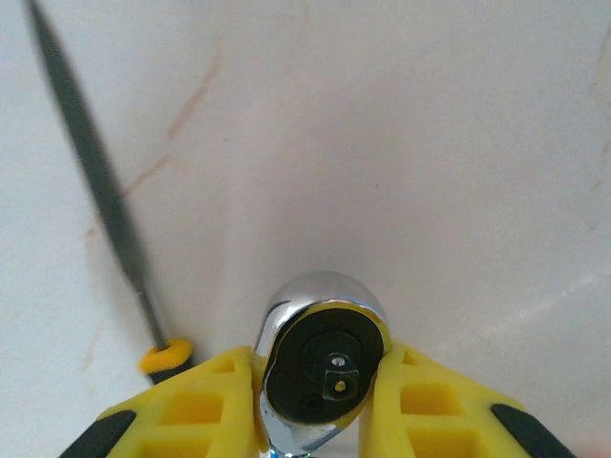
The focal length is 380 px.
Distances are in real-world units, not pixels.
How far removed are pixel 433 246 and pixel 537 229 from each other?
2.9 cm

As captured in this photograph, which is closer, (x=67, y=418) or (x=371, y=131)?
(x=371, y=131)

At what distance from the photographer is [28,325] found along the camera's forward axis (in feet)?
0.445

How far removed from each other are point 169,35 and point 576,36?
106 mm

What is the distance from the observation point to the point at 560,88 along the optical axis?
9.6cm

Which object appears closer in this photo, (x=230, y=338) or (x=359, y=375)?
(x=359, y=375)

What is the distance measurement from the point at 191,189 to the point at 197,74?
0.033 metres

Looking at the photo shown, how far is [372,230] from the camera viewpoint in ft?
0.365

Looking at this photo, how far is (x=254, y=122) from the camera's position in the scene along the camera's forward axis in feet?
0.352

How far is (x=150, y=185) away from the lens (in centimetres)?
11.6

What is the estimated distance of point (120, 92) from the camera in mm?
110

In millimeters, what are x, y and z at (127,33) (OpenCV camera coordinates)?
(-51, -55, 105)

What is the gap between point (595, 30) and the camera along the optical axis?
3.61 inches

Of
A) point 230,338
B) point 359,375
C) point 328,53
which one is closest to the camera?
point 359,375

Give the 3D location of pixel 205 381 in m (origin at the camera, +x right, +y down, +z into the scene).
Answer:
(-0.020, 0.030, 0.074)

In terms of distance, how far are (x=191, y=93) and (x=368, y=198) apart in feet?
0.195

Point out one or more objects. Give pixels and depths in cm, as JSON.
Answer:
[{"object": "silver ratchet wrench", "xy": [320, 298], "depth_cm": 8.0}, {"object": "yellow collar", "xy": [167, 357], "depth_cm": 12.2}]

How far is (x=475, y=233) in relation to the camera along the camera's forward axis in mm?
108
